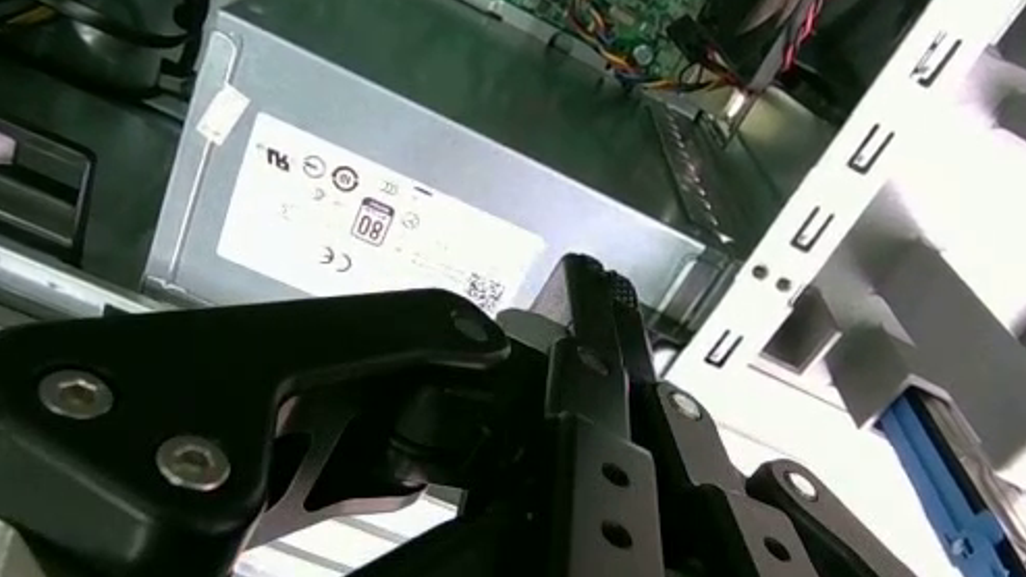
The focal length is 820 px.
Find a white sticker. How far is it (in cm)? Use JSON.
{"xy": [327, 223], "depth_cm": 21.3}
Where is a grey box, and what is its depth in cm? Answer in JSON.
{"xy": [372, 71], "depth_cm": 20.0}
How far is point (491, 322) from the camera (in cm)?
11.9
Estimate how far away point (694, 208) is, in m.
0.23
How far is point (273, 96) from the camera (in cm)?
19.6
